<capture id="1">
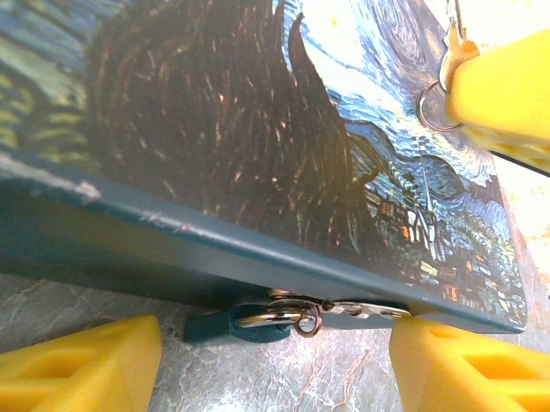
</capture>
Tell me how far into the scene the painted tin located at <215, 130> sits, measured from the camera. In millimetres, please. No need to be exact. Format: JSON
{"result_mm": 49}
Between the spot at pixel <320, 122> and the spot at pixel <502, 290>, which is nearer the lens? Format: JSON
{"result": "spot at pixel <320, 122>"}
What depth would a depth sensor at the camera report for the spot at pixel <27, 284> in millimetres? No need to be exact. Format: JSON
{"result_mm": 87}
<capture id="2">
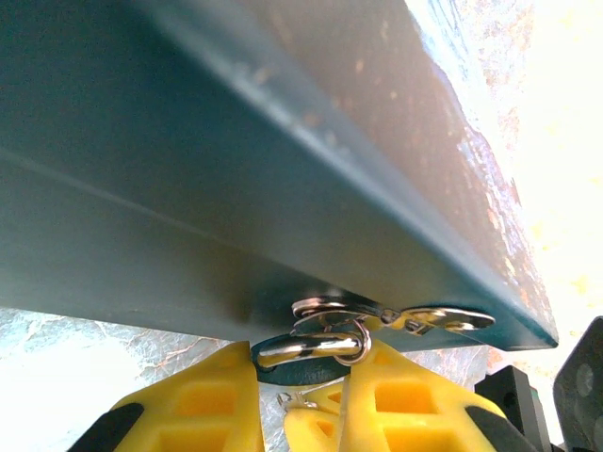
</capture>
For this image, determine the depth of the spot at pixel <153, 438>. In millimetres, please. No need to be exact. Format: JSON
{"result_mm": 57}
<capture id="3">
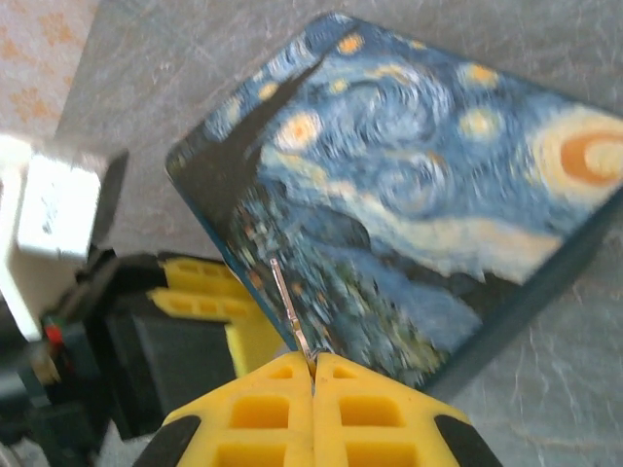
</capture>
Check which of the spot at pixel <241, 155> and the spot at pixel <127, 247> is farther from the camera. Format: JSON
{"result": "spot at pixel <127, 247>"}
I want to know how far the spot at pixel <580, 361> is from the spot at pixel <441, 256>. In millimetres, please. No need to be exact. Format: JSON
{"result_mm": 95}
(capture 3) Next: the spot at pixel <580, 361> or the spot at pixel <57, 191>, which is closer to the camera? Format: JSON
{"result": "spot at pixel <57, 191>"}
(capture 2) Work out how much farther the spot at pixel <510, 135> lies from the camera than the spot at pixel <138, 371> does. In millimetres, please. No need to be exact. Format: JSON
{"result_mm": 302}
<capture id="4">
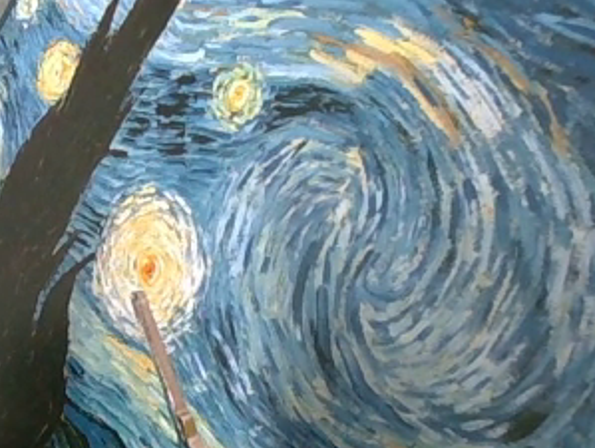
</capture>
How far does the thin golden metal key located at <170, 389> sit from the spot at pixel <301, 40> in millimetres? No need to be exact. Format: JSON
{"result_mm": 56}
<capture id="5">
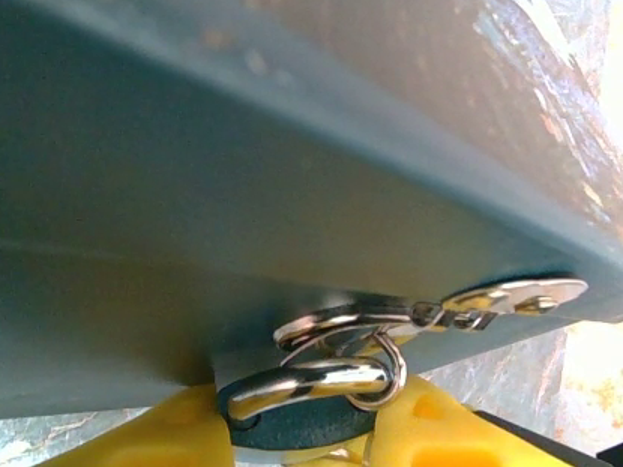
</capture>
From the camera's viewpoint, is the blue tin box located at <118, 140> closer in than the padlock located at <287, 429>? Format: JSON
{"result": true}
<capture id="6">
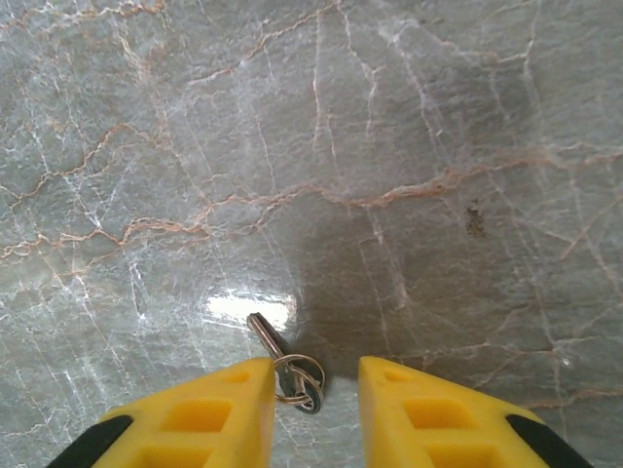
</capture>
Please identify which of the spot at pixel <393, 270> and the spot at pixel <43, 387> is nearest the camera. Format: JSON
{"result": "spot at pixel <393, 270>"}
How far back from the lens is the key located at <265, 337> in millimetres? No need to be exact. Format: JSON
{"result_mm": 101}
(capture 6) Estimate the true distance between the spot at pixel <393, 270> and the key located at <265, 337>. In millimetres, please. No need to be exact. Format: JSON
{"result_mm": 39}
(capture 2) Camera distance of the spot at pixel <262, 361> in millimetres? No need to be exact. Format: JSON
{"result_mm": 71}
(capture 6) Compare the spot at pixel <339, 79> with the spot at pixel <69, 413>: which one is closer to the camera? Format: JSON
{"result": "spot at pixel <339, 79>"}
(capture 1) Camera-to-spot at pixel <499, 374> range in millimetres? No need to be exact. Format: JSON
{"result_mm": 71}
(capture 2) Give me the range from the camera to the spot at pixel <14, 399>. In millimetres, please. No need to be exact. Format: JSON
{"result_mm": 115}
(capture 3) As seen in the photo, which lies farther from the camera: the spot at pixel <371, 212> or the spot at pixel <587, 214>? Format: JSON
{"result": "spot at pixel <371, 212>"}
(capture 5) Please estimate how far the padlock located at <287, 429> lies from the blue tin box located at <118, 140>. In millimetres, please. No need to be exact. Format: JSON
{"result_mm": 61}
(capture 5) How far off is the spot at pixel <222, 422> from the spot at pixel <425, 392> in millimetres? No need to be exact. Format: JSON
{"result_mm": 29}
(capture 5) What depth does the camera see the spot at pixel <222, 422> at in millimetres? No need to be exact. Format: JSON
{"result_mm": 80}
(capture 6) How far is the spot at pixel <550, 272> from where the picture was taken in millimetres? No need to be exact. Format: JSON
{"result_mm": 76}
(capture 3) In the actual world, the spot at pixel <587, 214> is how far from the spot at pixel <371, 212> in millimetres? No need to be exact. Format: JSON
{"result_mm": 71}
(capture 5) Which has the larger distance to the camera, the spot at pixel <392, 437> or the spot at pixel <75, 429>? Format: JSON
{"result": "spot at pixel <75, 429>"}
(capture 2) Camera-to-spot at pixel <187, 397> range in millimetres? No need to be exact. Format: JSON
{"result_mm": 70}
